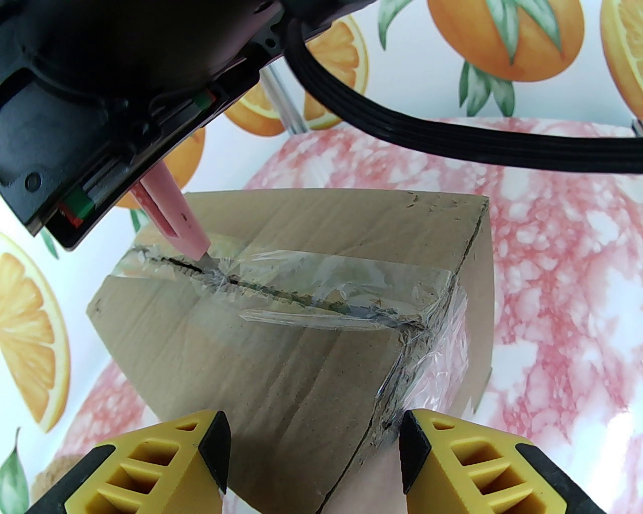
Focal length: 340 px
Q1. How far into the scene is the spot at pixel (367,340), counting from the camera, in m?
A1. approx. 0.101 m

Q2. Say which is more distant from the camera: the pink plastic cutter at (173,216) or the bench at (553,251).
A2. the bench

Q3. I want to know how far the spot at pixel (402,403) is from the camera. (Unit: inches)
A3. approx. 3.5 in

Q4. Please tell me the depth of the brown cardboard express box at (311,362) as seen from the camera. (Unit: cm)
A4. approx. 10.3 cm

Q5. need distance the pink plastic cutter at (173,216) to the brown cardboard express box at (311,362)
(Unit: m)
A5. approx. 0.071 m

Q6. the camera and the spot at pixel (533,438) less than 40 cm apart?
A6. yes

